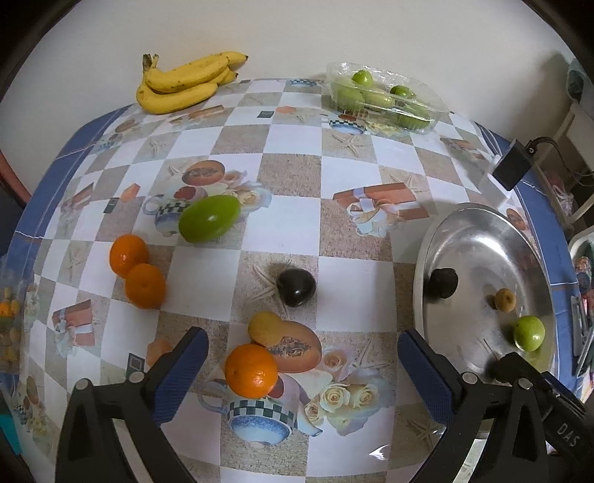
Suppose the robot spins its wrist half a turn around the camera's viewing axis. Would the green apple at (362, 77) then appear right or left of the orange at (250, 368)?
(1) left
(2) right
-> (1) left
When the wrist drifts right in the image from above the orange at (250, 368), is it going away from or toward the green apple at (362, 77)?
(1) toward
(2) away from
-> (1) toward
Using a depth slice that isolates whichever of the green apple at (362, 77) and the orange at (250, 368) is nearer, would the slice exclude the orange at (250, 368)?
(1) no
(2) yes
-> (1) no
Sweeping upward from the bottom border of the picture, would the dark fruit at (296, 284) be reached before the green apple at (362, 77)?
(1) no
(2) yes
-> (2) yes
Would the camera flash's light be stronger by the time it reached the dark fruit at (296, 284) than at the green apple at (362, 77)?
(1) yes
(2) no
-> (1) yes
